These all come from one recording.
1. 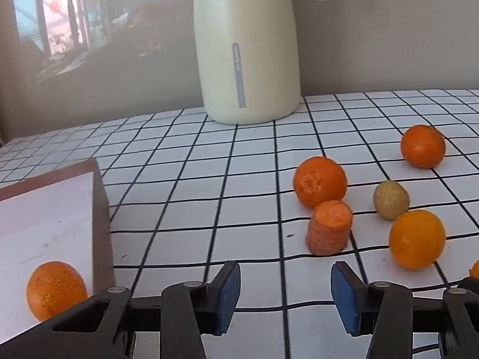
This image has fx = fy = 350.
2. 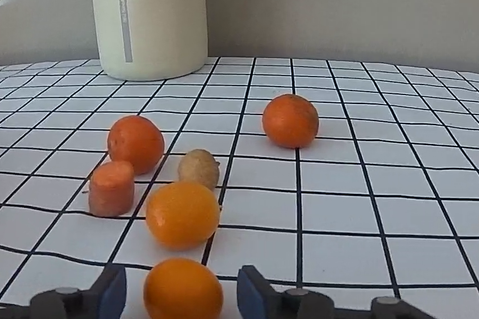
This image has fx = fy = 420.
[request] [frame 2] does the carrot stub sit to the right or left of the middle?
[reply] Left
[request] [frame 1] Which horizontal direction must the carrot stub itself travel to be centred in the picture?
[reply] Left
